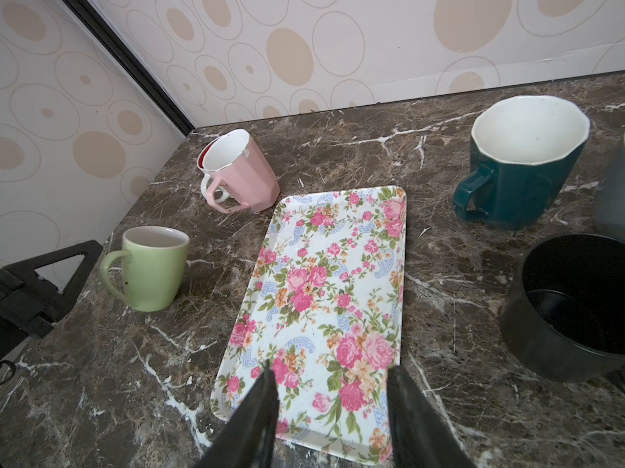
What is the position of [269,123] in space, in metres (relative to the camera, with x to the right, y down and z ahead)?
(-0.101, -0.250, 0.641)

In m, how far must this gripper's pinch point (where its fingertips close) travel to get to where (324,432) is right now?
0.210

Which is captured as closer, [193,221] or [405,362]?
[405,362]

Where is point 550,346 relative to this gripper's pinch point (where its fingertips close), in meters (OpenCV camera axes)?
(0.152, 0.021, 0.069)

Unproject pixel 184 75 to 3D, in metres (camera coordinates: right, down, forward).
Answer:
(-0.323, -0.379, 0.695)

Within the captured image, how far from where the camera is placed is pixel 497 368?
8.92 inches

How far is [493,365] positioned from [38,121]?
88.9 cm

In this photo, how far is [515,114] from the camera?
23.3cm

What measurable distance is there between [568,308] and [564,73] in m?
0.371

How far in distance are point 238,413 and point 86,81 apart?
85.7 centimetres

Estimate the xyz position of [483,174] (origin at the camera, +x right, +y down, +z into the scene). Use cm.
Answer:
(15.2, -5.0, 22.1)

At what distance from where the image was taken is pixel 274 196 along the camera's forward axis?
46.0 cm

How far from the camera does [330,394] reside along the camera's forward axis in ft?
0.898

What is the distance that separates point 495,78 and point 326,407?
0.534 meters

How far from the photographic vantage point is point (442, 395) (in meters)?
0.235

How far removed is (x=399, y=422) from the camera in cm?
7.6

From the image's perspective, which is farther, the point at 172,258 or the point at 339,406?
the point at 172,258

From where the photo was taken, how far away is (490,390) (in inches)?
8.72

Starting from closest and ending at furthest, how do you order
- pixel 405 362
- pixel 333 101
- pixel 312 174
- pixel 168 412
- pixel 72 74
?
pixel 405 362, pixel 168 412, pixel 312 174, pixel 333 101, pixel 72 74

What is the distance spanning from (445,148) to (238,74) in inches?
19.91

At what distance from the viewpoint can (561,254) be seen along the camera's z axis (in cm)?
18.6

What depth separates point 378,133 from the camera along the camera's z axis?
0.460 m

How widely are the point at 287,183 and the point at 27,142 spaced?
553 millimetres

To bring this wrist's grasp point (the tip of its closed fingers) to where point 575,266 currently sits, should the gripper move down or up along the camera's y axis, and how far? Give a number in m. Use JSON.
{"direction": "up", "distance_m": 0.026}

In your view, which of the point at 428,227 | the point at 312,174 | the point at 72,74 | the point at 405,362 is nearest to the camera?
the point at 405,362

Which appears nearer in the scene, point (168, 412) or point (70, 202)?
point (168, 412)

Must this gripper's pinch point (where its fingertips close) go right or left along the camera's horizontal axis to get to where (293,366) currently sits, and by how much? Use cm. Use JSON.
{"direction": "left", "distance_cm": 2.8}
